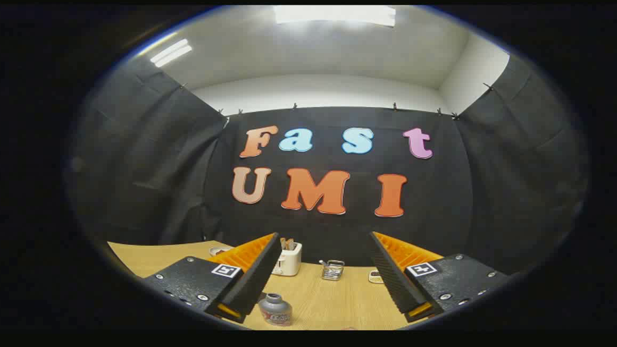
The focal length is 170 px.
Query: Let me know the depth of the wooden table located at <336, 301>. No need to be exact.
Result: 18 inches
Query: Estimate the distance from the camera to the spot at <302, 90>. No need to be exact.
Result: 66 inches
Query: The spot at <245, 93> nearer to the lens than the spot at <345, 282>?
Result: no
